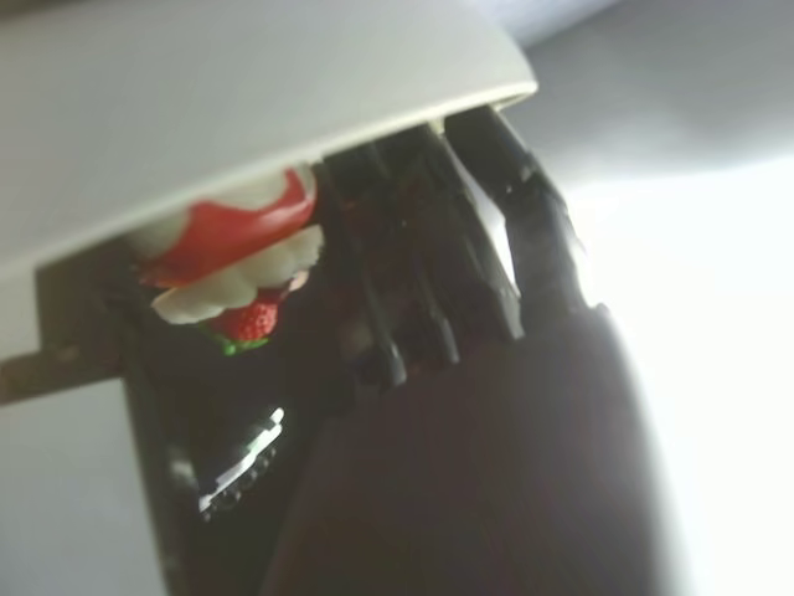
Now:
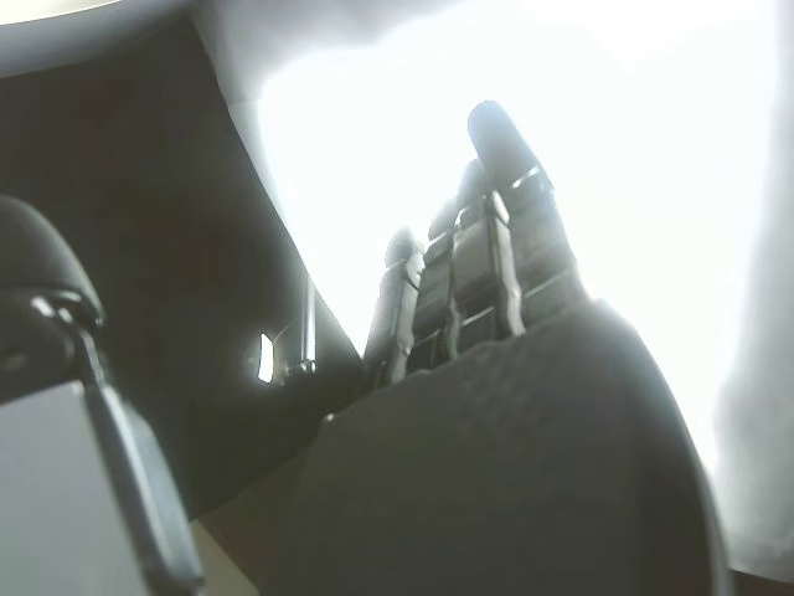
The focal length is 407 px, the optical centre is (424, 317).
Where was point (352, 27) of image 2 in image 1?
[681, 137]
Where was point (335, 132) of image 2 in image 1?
[605, 274]
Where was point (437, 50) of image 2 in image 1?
out of view
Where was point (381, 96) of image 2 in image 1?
[722, 242]
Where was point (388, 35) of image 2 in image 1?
[770, 152]
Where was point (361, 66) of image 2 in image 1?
[686, 195]
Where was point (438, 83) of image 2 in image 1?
out of view
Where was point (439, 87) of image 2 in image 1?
out of view
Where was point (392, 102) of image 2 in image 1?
[747, 254]
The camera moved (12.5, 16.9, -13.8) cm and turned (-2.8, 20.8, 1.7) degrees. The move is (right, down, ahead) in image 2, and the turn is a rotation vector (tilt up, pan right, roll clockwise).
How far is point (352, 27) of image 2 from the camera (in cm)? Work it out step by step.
In image 1: (681, 137)
Lens distortion: small
Corrected for the turn = (681, 137) rotated by (2.8, -20.8, -1.7) degrees = (505, 135)
Shift in x = 505 − 352 = 153 px
Pixels from centre = 505 − 424 = 81 px
Depth = (focal length × move right − pixels from centre × move ahead) / shift = (407 × 12.5 − 81 × (-13.8)) / 153 = (5087.5 − (-1117.8)) / 153 = 6205.3 / 153 = 40.6 cm
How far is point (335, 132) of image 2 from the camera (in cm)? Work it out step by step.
In image 1: (605, 274)
Lens distortion: small
Corrected for the turn = (605, 274) rotated by (2.8, -20.8, -1.7) degrees = (446, 255)
Shift in y = 255 − 132 = 123 px
Pixels from centre = 255 − 317 = -62 px
Depth = (focal length × move down − pixels from centre × move ahead) / shift = (407 × 16.9 − (-62) × (-13.8)) / 123 = (6878.3 − 855.6) / 123 = 6022.7 / 123 = 49.0 cm
